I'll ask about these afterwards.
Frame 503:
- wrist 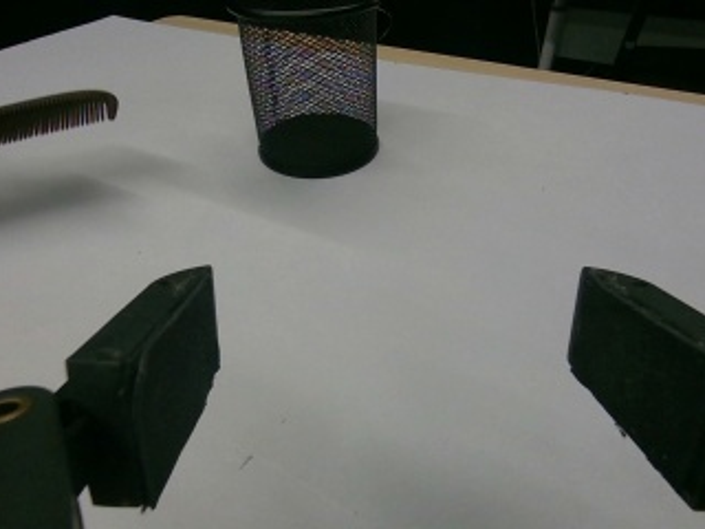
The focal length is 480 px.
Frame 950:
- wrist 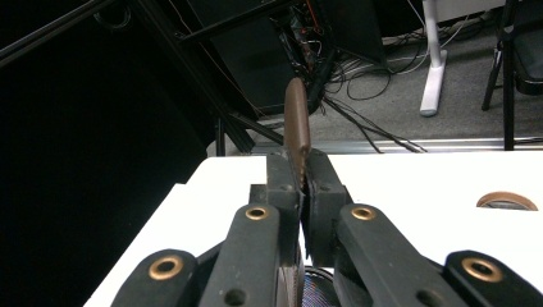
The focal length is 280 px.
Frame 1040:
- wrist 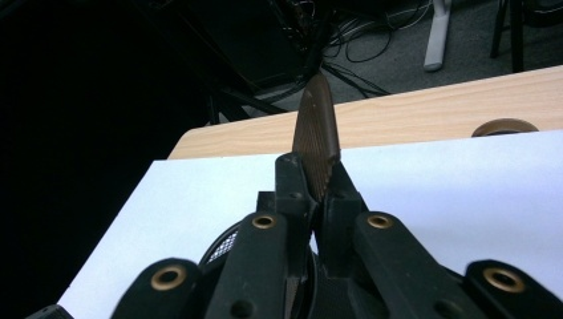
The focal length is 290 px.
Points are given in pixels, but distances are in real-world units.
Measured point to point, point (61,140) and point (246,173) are 98 cm apart.
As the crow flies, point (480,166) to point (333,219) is 21 cm.
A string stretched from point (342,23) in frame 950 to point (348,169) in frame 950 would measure 149 cm.
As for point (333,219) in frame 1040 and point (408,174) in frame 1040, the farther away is point (408,174) in frame 1040.
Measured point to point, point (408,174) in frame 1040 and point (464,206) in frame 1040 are 5 cm apart.
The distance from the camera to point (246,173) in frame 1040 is 39 cm.
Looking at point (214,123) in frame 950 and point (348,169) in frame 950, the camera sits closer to point (348,169) in frame 950.
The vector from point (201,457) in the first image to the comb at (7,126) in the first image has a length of 22 cm.
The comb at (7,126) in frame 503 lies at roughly 26 cm from the camera.
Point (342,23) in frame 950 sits 165 cm from the camera.
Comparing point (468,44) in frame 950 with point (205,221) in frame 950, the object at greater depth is point (468,44) in frame 950.
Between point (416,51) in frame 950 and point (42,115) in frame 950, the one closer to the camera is point (42,115) in frame 950.
